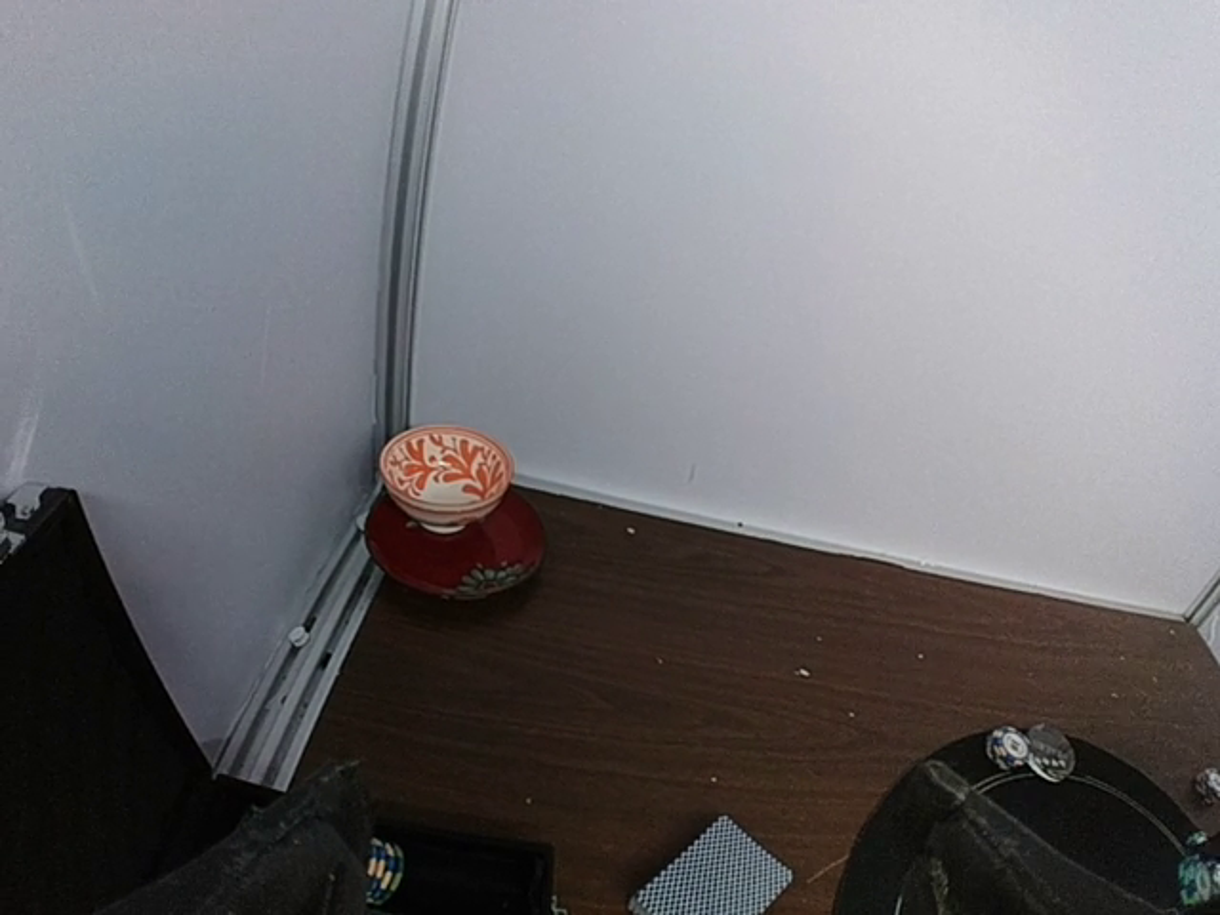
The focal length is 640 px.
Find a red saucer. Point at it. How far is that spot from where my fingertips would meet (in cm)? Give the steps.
Where the fingertips would meet: pixel (633, 809), depth ≈ 9.3 cm
Red saucer: pixel (471, 563), depth ≈ 53.5 cm
Ahead = object depth - fingertip depth = 53.5 - 9.3 = 44.2 cm
Right of the fingertips ≈ -13.3 cm
Down from the fingertips ≈ 2.0 cm
Total distance = √(ahead² + right² + down²) = √(44.2² + (-13.3)² + 2.0²) = 46.2 cm
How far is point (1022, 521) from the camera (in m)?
0.658
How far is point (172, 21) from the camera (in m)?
0.183
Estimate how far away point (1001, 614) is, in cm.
63.6
